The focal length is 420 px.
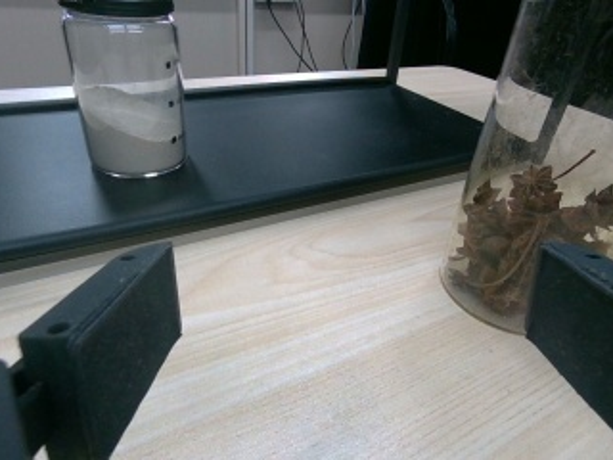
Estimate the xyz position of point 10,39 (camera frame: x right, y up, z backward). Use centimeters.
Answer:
(-89.0, 57.5, -126.2)

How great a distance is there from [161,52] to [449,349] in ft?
0.665

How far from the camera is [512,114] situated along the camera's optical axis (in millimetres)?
145

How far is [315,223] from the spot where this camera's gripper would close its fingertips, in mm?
126

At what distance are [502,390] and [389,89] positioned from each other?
0.370 meters

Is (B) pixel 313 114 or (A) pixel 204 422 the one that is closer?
(A) pixel 204 422

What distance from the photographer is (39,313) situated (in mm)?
168

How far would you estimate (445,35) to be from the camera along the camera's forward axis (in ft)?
4.442

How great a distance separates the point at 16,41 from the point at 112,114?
55.12 inches

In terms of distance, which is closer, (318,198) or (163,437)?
(163,437)

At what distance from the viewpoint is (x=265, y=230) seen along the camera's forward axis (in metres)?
0.228

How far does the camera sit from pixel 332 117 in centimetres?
36.2

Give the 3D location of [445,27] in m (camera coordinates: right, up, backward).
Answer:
(0.459, 0.667, -1.347)

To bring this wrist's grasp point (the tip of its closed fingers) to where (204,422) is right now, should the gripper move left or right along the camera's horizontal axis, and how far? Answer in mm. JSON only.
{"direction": "left", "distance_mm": 47}

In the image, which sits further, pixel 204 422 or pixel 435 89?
pixel 435 89

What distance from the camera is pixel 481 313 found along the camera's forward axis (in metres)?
0.177

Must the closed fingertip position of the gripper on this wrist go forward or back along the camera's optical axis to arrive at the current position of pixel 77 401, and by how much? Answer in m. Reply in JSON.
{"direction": "back", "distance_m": 0.053}

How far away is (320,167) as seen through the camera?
0.281 m

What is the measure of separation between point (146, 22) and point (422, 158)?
198 millimetres

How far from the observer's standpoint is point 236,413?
138 mm

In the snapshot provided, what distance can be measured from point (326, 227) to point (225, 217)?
0.184 ft

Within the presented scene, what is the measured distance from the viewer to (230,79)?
1.577 ft

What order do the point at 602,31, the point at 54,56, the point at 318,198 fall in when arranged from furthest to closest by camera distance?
the point at 54,56
the point at 318,198
the point at 602,31

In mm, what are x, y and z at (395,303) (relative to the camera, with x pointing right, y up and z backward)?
(40, -33, -186)

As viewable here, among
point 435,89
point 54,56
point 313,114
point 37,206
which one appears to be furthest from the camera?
point 54,56

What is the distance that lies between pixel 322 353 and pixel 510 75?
0.124 meters

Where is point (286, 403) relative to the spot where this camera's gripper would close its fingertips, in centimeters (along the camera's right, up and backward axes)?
(-2.1, -5.3, -2.9)
